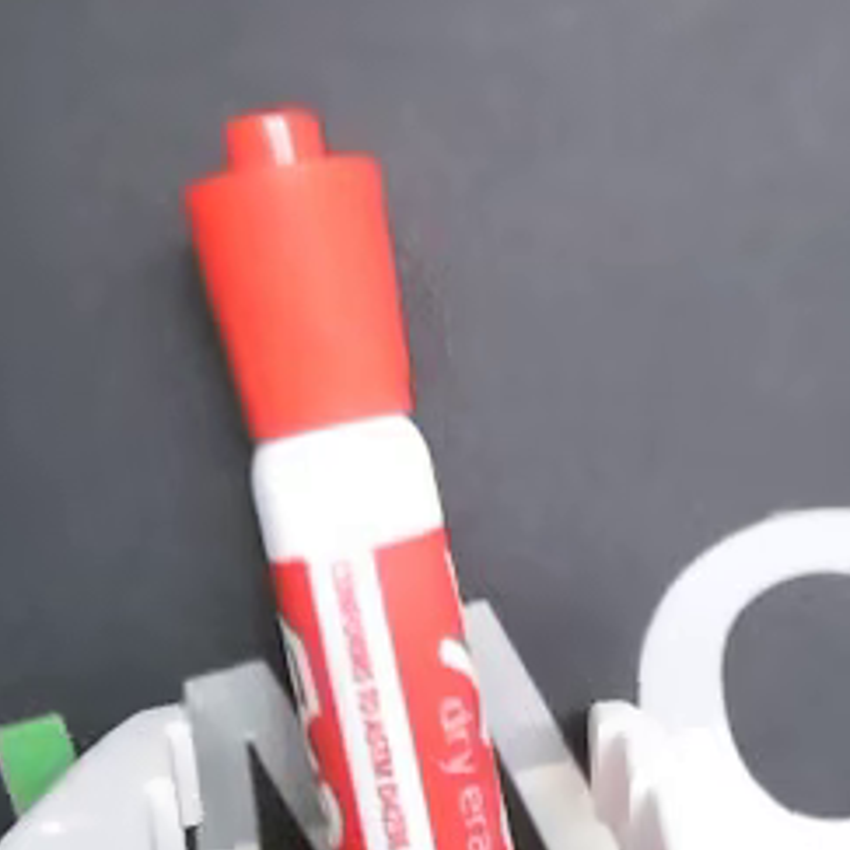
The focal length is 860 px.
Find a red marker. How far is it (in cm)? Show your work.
Position in the image: (292, 232)
Endpoints: (313, 752), (481, 718)
Size in the image = sqrt((481 - 313)^2 + (752 - 718)^2) = 171 px
Physical size ≈ 1.7 cm
Distance = focal length * physical size / size in the image = 860 * 1.7 / 171 = 8.5 cm
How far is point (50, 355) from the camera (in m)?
0.096
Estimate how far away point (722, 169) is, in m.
0.094
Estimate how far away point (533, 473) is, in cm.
9.7
